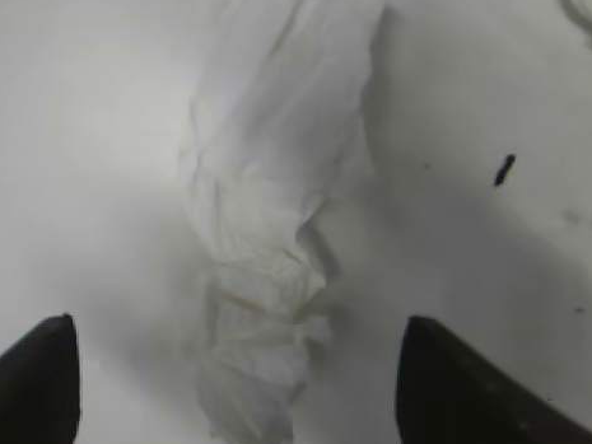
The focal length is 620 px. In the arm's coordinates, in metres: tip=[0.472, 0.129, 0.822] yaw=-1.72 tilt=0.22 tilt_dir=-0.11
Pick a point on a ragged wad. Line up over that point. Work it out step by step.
Ragged wad: at (273, 232)
Spot straight below the gripper: (232, 279)
Gap right in the picture ≈ 0.011 m
Gap up in the picture ≈ 0.014 m
Picture right, in the arm's axes = (cos(yaw), sin(yaw)) = (cos(-1.72), sin(-1.72)) = (-0.149, -0.989)
Picture up, in the arm's axes = (-sin(yaw), cos(yaw)) = (0.989, -0.149)
Move = gap right * picture right + gap up * picture up = 0.011 * (-0.149, -0.989) + 0.014 * (0.989, -0.149) = (0.012, -0.013) m
Goal = tip + move = (0.472, 0.129) + (0.012, -0.013) = (0.484, 0.116) m
Distance to move = sqrt(0.012^2 + (-0.013)^2) = 0.018 m
Lined up already (within 0.02 m)? 0.018 < 0.02, so yes
